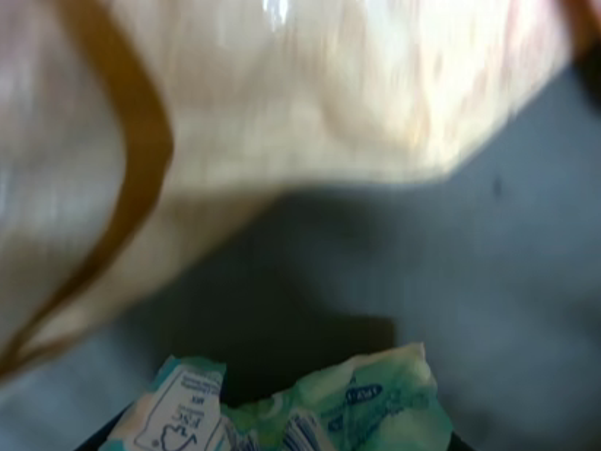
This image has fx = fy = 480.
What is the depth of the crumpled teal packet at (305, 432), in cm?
7.3
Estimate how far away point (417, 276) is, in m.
0.092
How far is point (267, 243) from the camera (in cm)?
8.9
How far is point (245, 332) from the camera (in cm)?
9.5
